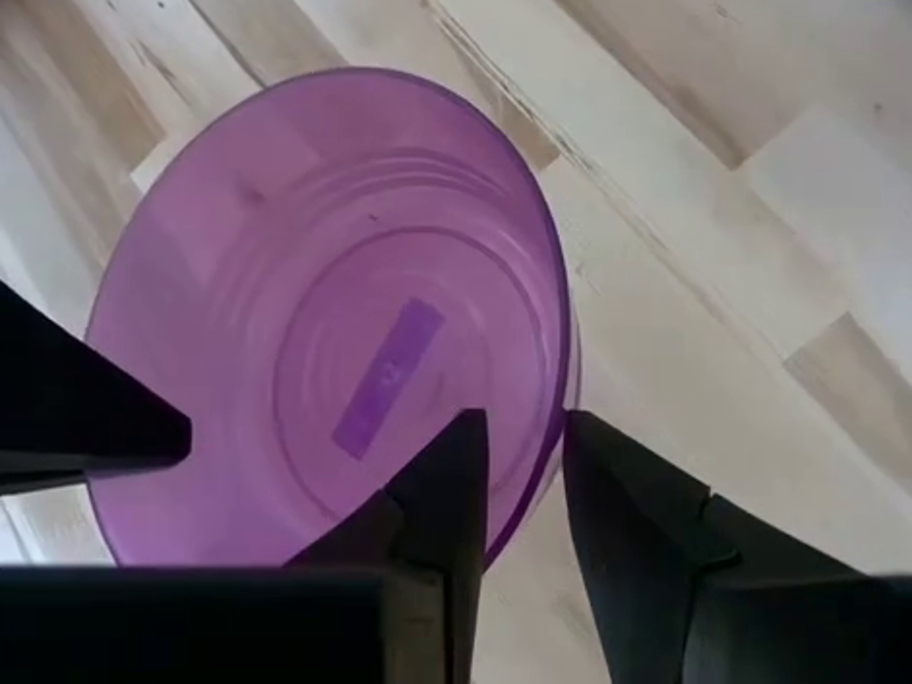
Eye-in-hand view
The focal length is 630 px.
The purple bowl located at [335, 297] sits 3.1 inches from the gripper's fingertips.
